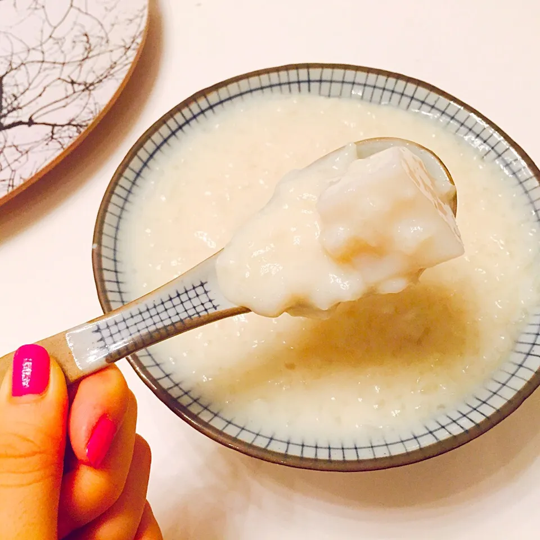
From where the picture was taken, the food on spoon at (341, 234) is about 193mm away.
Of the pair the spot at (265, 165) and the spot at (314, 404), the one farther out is the spot at (265, 165).
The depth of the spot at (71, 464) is 187mm.
